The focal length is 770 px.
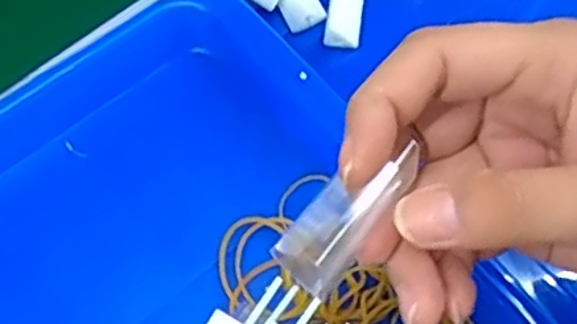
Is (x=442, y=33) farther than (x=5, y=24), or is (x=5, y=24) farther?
(x=5, y=24)

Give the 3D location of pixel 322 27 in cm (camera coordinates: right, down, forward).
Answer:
(1.8, -7.1, 40.0)

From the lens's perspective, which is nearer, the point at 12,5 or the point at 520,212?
the point at 520,212

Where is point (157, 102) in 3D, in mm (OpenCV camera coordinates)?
(-65, -30, 397)

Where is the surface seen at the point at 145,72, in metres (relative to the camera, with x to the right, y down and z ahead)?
(-0.071, -0.046, 0.397)

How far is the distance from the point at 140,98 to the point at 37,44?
1.065ft

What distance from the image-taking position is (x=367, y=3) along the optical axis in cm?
40.9

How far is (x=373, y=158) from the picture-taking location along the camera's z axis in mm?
220

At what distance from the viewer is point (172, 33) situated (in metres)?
0.395

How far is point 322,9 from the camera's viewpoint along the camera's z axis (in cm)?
40.5

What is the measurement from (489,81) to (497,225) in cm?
4.4

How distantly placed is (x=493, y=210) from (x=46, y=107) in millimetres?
252

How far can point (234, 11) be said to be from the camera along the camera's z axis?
0.387 metres

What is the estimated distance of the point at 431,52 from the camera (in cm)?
22.7

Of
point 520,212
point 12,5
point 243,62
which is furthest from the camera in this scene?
point 12,5

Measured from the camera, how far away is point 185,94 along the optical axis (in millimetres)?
396

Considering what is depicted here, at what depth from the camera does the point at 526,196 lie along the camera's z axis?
0.711ft

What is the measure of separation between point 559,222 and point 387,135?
0.055 meters

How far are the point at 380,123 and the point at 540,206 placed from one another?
5.2 cm

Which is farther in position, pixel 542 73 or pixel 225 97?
pixel 225 97

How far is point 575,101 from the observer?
0.228 meters

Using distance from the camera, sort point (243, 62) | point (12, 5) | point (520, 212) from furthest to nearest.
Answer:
point (12, 5)
point (243, 62)
point (520, 212)

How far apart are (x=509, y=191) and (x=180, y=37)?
0.223 metres
